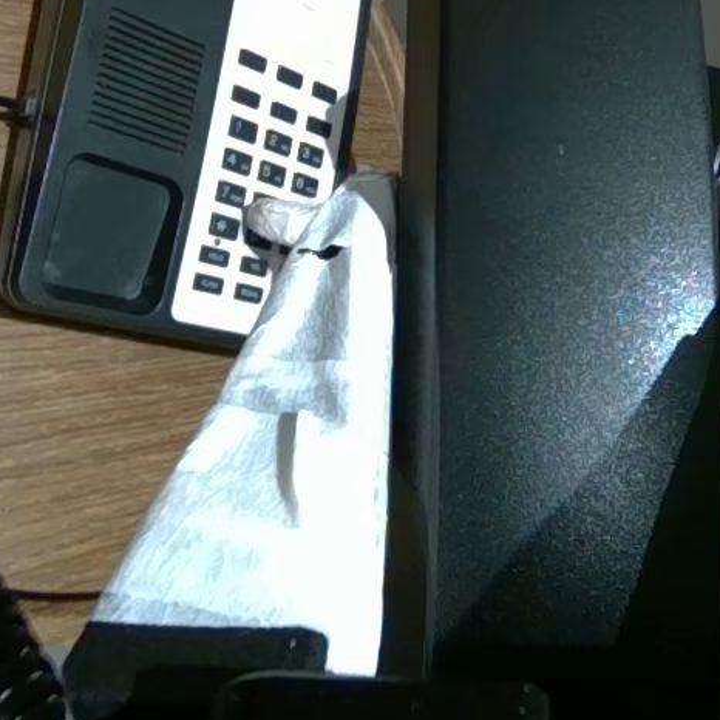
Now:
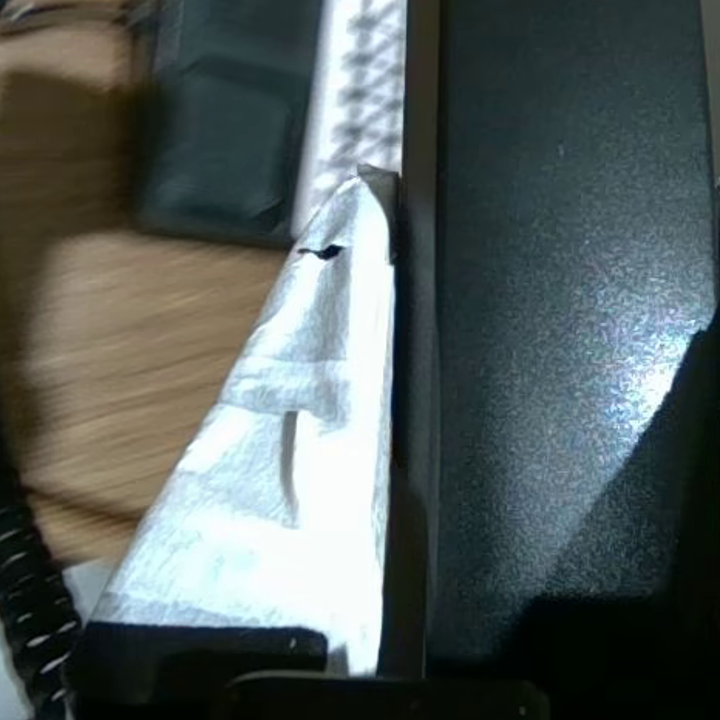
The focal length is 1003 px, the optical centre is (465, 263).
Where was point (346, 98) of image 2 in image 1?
[227, 193]
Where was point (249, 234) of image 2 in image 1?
[119, 317]
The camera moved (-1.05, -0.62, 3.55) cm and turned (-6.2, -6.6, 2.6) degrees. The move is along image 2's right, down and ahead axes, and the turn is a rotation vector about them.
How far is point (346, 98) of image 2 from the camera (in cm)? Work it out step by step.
Match in image 1: (227, 193)
Lens distortion: small
Corrected for the turn = (227, 193) rotated by (6.2, 6.6, -2.6) degrees = (339, 93)
Parallax in x = 339 - 346 = -7 px, too small to triangulate
Estimated depth ≈ 42.7 cm
